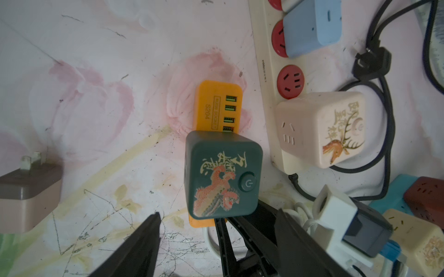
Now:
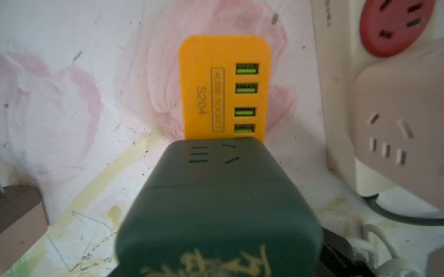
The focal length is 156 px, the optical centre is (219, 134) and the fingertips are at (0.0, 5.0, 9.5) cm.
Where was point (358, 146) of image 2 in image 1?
[280, 140]
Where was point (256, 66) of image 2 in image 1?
[235, 97]
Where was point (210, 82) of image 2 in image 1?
[213, 103]
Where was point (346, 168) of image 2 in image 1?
[278, 158]
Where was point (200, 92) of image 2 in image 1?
[207, 107]
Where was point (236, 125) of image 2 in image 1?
[224, 127]
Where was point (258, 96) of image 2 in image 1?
[236, 112]
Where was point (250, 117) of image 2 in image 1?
[231, 123]
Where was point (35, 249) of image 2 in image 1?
[35, 229]
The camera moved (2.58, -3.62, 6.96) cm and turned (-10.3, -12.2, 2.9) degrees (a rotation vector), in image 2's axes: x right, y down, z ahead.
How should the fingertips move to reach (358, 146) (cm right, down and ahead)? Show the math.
Match in image 1: (280, 140)
Lens distortion: small
Corrected for the turn = (280, 140) rotated by (10.3, 12.2, -2.9) degrees = (323, 106)
Shift in y = 106 − 146 = -40 px
Pixels from centre = 106 − 134 = -28 px
Depth = (focal length × move down − pixels from centre × move ahead) ÷ shift = (156 × (-3.62) − (-28) × 6.96) ÷ (-40) = (-564.72 − (-194.88)) ÷ (-40) = -369.84 ÷ (-40) = 9.2 cm
Right of the camera = (x − centre x) × depth ÷ focal length = (358 − 219) × 9.2 ÷ 156 = 8.2 cm
Down from the camera = (y − centre y) × depth ÷ focal length = (146 − 134) × 9.2 ÷ 156 = 0.7 cm
Offset = (right, down, depth) − fingertips = (8.2, 0.7, 9.2) − (0.0, 5.0, 9.5) = (8.2, -4.3, -0.3) cm
Between the fingers? no
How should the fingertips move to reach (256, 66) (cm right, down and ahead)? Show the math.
Match in image 1: (235, 97)
Lens distortion: small, but non-square pixels can throw off triangulation
Estimated depth ≈ 8.2 cm
Right of the camera ≈ 2.0 cm
Down from the camera ≈ -3.4 cm
Offset = (right, down, depth) − fingertips = (2.0, -3.4, 8.2) − (0.0, 5.0, 9.5) = (2.0, -8.4, -1.3) cm
Between the fingers? no
